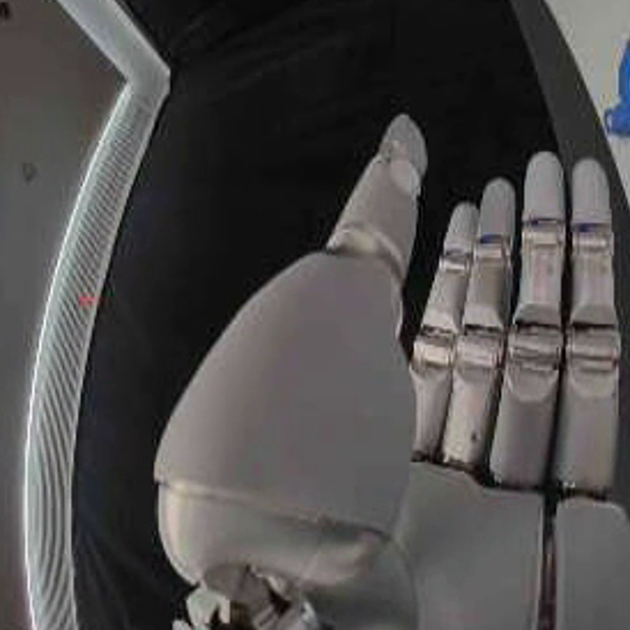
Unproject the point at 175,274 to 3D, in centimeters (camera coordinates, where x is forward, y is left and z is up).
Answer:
(110.2, 51.9, 11.0)

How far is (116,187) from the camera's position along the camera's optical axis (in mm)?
1329

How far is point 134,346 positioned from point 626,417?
4.632ft

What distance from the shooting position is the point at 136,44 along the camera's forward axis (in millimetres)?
1258

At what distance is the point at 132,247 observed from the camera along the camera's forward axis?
129.0cm

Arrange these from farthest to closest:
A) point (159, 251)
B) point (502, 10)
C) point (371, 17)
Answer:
point (159, 251)
point (371, 17)
point (502, 10)

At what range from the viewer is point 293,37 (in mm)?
1049

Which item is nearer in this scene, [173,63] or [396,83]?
[396,83]

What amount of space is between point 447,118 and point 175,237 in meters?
1.007

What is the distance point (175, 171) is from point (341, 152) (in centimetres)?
78.9

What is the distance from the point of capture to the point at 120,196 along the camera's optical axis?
135.2 cm

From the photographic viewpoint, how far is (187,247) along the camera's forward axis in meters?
1.095

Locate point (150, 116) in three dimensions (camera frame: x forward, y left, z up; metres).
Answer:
(1.398, 0.899, 0.797)

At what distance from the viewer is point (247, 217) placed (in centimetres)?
97.8

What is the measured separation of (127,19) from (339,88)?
127.4 cm

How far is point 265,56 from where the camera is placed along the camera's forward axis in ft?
3.622

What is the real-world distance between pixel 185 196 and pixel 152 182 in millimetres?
302

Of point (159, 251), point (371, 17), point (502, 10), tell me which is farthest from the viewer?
point (159, 251)

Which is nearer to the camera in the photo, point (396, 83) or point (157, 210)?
point (396, 83)

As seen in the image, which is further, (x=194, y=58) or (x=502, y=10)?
(x=194, y=58)

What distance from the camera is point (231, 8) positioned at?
1.120 metres

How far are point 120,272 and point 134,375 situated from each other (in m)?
0.420

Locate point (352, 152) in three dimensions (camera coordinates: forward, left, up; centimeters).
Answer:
(83.0, -10.0, 37.1)
